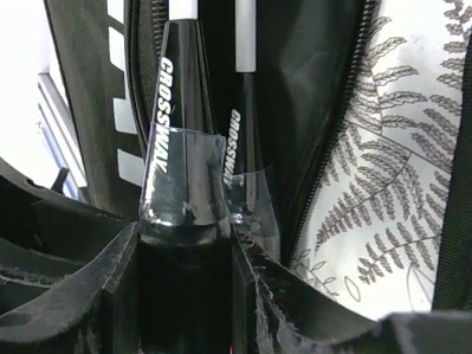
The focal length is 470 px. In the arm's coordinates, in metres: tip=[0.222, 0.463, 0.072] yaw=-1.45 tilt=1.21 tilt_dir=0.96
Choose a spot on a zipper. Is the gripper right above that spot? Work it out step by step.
Zipper: pixel (305, 188)
Spot straight below the gripper: (304, 216)
Gap right in the picture ≈ 0.000 m
Gap up in the picture ≈ 0.010 m
Picture right, in the arm's axes = (cos(yaw), sin(yaw)) = (cos(-1.45), sin(-1.45)) = (0.121, -0.993)
Picture up, in the arm's axes = (-sin(yaw), cos(yaw)) = (0.993, 0.121)
Move = gap right * picture right + gap up * picture up = 0.000 * (0.121, -0.993) + 0.010 * (0.993, 0.121) = (0.010, 0.001) m
Target = tip + move = (0.222, 0.463) + (0.010, 0.001) = (0.232, 0.464) m
Length of the move = sqrt(0.010^2 + 0.001^2) = 0.010 m
Lined up (within 0.02 m)? 0.010 < 0.02, so yes
